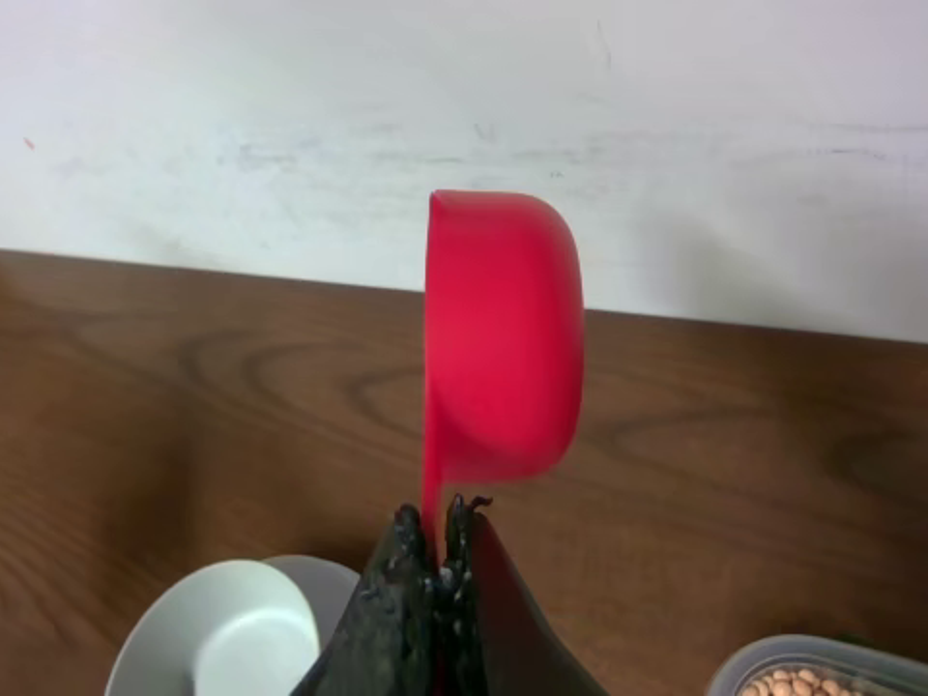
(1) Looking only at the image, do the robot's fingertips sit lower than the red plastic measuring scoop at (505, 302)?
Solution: yes
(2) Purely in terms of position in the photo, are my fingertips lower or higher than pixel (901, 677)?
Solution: higher
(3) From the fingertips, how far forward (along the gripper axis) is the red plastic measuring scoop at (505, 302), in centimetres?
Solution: 1.7 cm
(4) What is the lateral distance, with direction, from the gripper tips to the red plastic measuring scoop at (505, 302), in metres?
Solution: right 0.013 m
